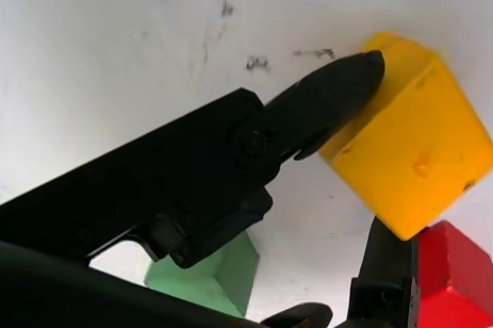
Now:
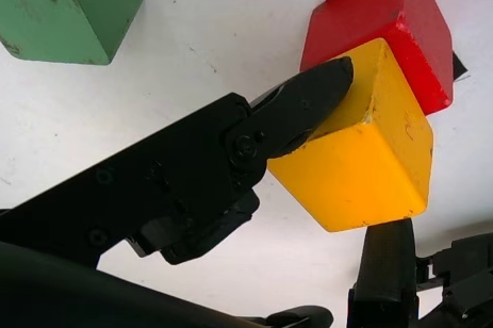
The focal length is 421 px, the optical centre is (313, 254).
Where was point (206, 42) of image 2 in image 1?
[303, 281]
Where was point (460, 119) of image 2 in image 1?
out of view
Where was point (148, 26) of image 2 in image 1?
[261, 276]
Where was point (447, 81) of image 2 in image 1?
out of view
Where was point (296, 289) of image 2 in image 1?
out of view
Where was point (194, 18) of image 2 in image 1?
[294, 270]
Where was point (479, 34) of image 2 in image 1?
out of view
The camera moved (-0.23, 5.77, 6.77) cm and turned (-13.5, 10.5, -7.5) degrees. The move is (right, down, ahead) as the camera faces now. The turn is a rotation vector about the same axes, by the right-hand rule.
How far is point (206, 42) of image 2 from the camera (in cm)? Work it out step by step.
Same point in image 1: (303, 281)
Lens distortion: small
Without the rotation = (303, 281) rotated by (13.5, -10.5, 7.5) degrees = (227, 174)
Parallax in y = 174 - 42 = 132 px
Pixels from centre = 174 - 254 = -80 px
Depth = (focal length * move down - pixels from centre * move ahead) / parallax = (421 * 5.77 - (-80) * 6.77) / 132 = (2429.17 - (-541.6)) / 132 = 2970.77 / 132 = 22.5 cm
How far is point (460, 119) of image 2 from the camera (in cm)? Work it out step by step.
Same point in image 1: out of view, so can't triangulate
Estimated depth: about 24.5 cm
